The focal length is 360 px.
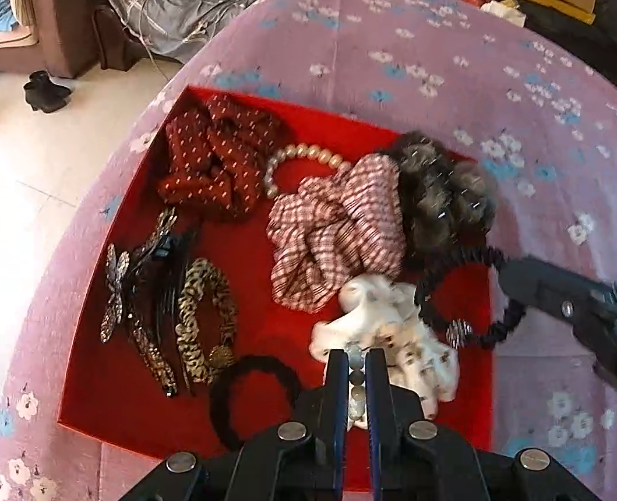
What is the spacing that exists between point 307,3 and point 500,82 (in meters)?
0.274

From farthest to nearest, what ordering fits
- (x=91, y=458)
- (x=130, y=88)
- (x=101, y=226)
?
(x=130, y=88) → (x=101, y=226) → (x=91, y=458)

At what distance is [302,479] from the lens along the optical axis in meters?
0.067

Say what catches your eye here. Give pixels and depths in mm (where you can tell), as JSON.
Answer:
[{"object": "leopard hair clip", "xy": [206, 327], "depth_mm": 194}, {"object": "pink plaid scrunchie", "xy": [337, 233], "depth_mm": 196}, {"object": "white scrunchie", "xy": [390, 327], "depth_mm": 171}, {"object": "metal charm", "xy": [459, 333]}, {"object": "red tray", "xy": [139, 402], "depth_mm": 175}]

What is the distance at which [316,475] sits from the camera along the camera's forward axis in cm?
6.8

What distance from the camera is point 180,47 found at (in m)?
1.128

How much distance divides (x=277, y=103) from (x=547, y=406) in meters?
0.300

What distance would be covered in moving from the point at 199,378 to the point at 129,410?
5.5 cm

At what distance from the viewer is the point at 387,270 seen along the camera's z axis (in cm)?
19.4

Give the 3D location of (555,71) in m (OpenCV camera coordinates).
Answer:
(0.403, -0.314, 0.445)

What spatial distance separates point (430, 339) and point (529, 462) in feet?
0.428

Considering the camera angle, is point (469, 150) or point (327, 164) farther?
point (469, 150)

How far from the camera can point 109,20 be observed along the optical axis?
44.91 inches

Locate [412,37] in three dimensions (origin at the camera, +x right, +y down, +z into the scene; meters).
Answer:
(0.125, -0.280, 0.394)

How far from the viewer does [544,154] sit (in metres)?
0.329

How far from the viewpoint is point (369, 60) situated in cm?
34.9

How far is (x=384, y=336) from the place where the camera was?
17.2cm

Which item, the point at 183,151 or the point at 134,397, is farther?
the point at 183,151
